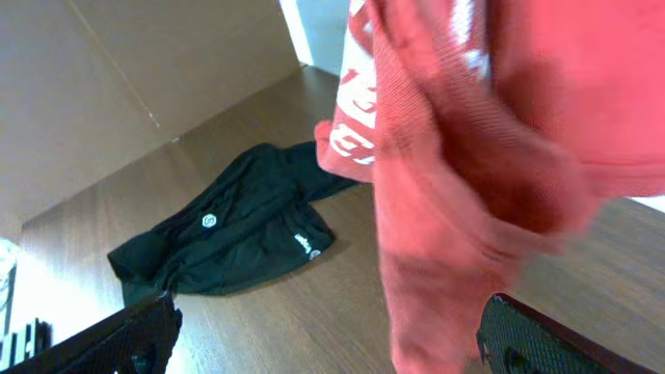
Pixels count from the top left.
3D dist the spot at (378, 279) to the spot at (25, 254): 0.709 m
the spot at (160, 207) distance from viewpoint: 0.664 m
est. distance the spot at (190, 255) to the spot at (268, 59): 0.583 m
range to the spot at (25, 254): 0.667 m
